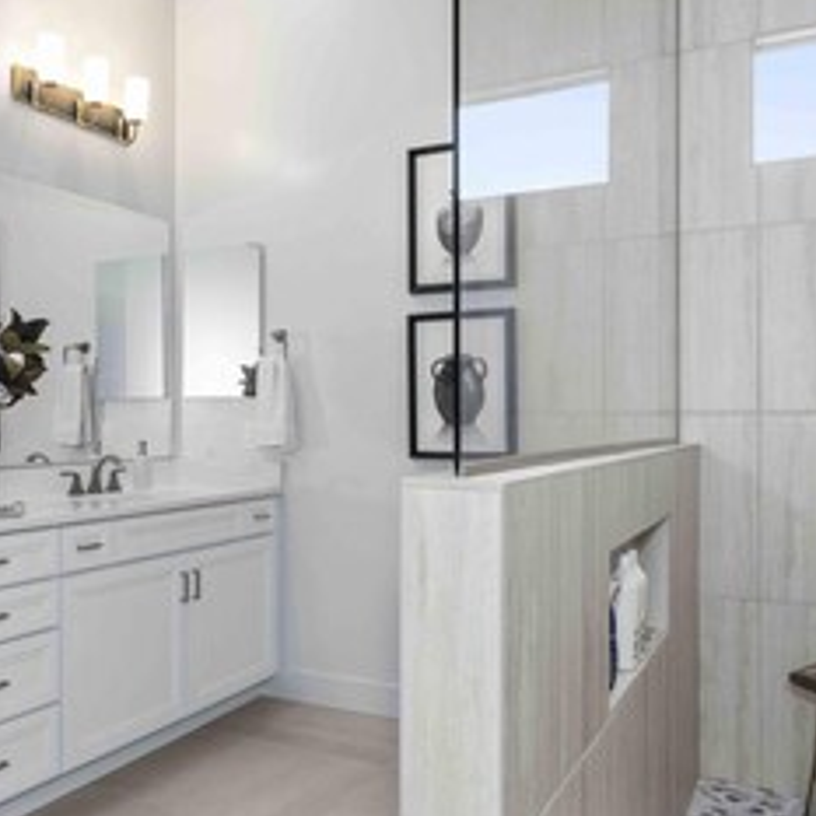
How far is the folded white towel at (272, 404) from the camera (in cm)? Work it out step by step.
Endpoints: (273, 345), (271, 449)
Actual span ~ 40.8 cm
Apparent span = sqrt((273 - 271)**2 + (449 - 345)**2) = 104 px
Focal length ~ 910 px
Distance from the camera = focal length * actual span / apparent span = 910 * 40.8 / 104 = 357.0 cm
